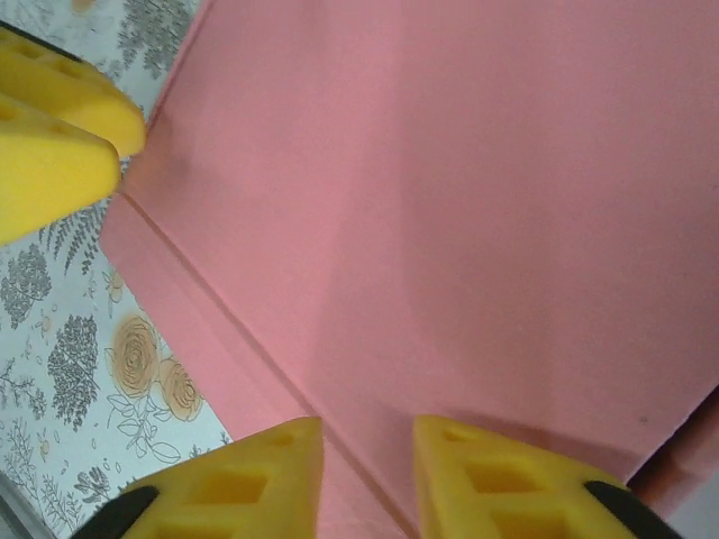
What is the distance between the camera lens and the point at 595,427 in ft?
0.267

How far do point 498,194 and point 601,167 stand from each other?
0.021 metres

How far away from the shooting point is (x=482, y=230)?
0.324 feet

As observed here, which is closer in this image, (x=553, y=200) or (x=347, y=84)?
(x=553, y=200)

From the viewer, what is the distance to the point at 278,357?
0.124 metres

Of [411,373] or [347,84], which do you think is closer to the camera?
[411,373]

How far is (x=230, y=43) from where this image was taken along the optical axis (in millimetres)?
154

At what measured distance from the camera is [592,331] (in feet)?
0.276

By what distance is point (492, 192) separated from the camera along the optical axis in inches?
3.88

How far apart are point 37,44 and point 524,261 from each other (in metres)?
0.176

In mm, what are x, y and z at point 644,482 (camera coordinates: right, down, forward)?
(52, 39, 79)

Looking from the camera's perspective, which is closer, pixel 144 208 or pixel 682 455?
pixel 682 455

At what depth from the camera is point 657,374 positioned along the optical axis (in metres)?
0.078

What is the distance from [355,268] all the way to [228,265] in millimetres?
48

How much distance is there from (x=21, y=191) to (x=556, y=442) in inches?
5.48

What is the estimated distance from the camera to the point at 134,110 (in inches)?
5.99

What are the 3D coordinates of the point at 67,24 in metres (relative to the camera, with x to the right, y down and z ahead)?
(-0.201, -0.167, 0.296)

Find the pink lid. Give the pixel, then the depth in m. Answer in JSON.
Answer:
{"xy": [449, 202], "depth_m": 0.104}
